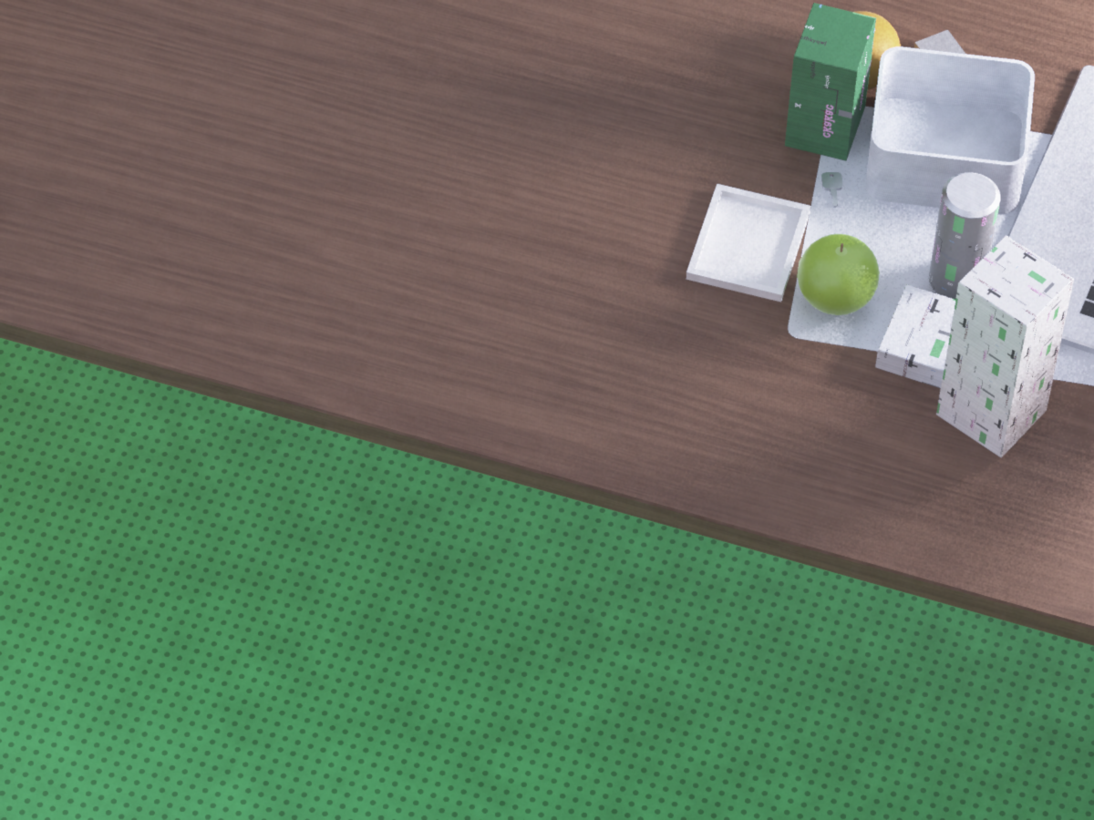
1. depth from camera for the can located at (963, 230)
A: 337 cm B: 224 cm C: 99 cm D: 149 cm
A
2. How far away from the viewer does the spot at pixel (955, 252) sit?
A: 137 cm B: 340 cm C: 216 cm
B
3. Where along the depth axis is the box located at (917, 336), counting from the camera?
A: 340 cm B: 229 cm C: 154 cm
A
4. What's the z-distance of the spot at pixel (969, 151) from the camera?
A: 356 cm B: 230 cm
A
5. Using depth, how far is the can located at (963, 230) from the box located at (917, 336)?
A: 11 cm B: 1 cm C: 2 cm D: 5 cm
A
6. The spot at pixel (1024, 148) is less than 100 cm from camera, true?
A: No B: Yes
A
7. I'd like the distance from the camera to the spot at pixel (895, 103).
A: 203 cm B: 115 cm C: 360 cm
C
